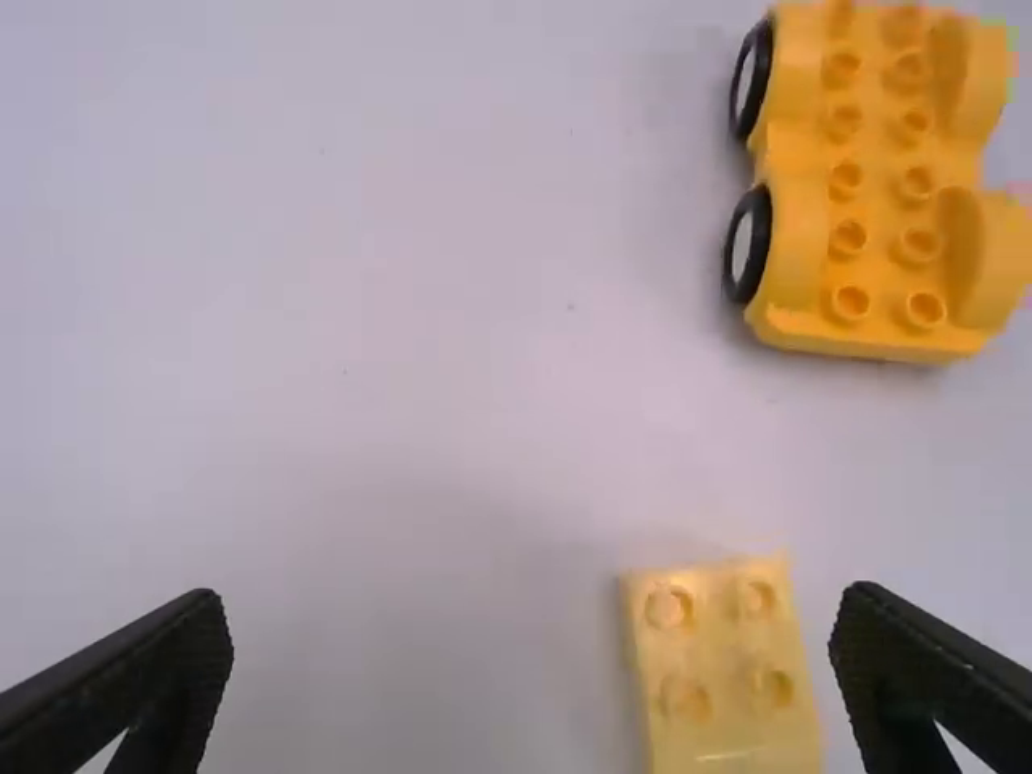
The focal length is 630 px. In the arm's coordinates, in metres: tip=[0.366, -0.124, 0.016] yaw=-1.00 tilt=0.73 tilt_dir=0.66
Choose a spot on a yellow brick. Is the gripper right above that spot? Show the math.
Yellow brick: pixel (723, 661)
Spot straight below the gripper: (549, 603)
Gap right in the image: about 0.034 m
Gap up in the image: about -0.010 m
Image right, in the arm's axes = (cos(yaw), sin(yaw)) = (cos(-1.00), sin(-1.00)) = (0.540, -0.841)
Image up, in the arm's axes = (-sin(yaw), cos(yaw)) = (0.841, 0.540)
Move = gap right * image right + gap up * image up = 0.034 * (0.540, -0.841) + (-0.010) * (0.841, 0.540) = (0.010, -0.034) m
Target = tip + move = (0.366, -0.124) + (0.010, -0.034) = (0.376, -0.158) m
Distance to move = sqrt(0.010^2 + (-0.034)^2) = 0.035 m
Lined up (within 0.02 m)? 0.035 >= 0.02, so no
